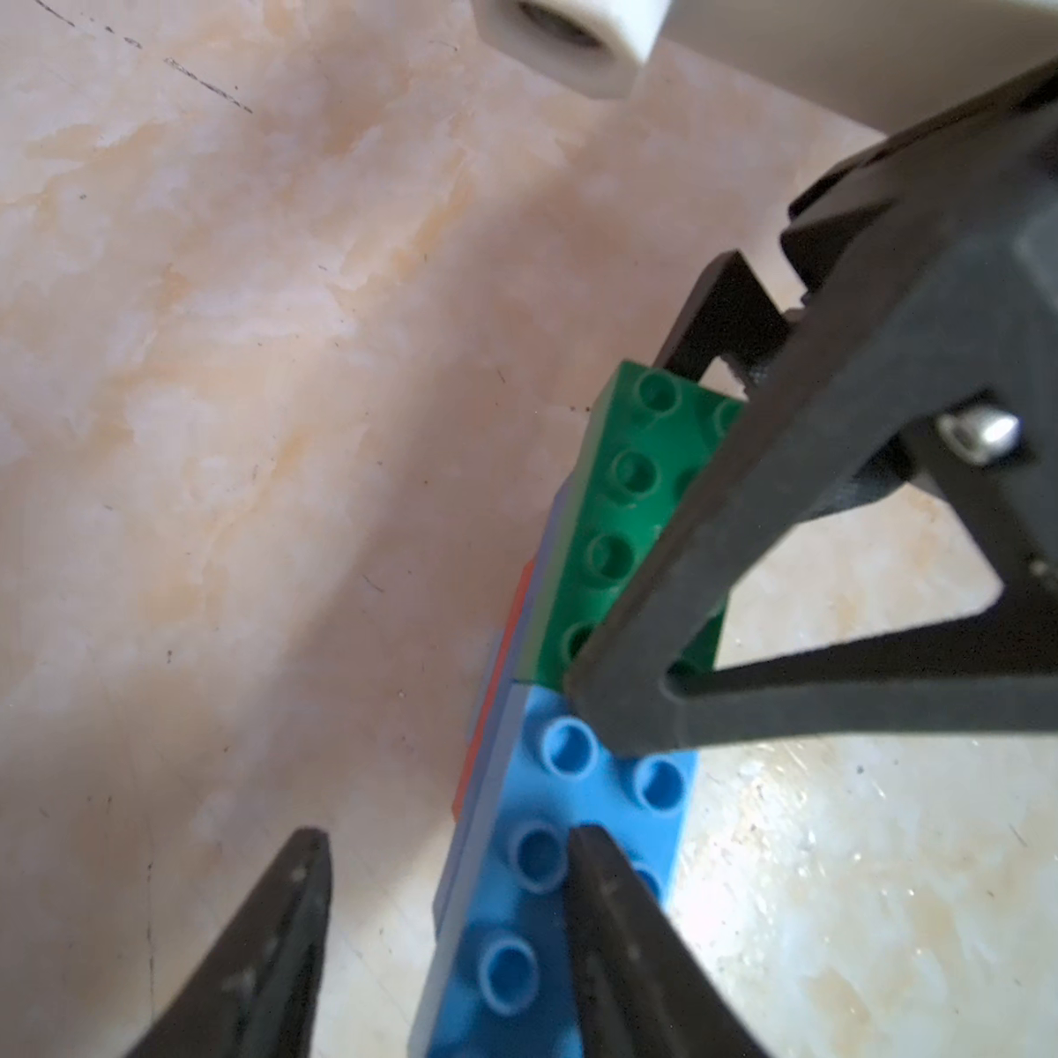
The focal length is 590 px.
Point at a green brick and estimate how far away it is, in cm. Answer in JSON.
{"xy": [659, 424], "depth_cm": 11.5}
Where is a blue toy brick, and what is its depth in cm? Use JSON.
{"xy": [495, 1004], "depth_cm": 9.0}
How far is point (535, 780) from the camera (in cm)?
10.0
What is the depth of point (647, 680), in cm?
9.2
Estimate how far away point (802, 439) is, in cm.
7.1
